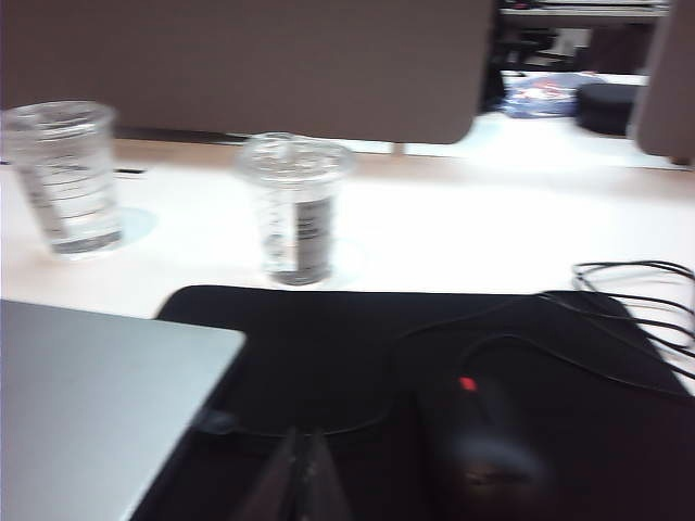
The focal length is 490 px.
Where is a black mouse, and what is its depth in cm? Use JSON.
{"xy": [489, 474], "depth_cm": 22.1}
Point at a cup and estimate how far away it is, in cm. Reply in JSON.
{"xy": [57, 141], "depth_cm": 38.8}
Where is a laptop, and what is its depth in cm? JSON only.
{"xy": [104, 391], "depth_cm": 27.4}
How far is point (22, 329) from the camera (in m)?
0.32
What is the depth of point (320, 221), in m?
0.37
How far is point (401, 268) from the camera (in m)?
0.43
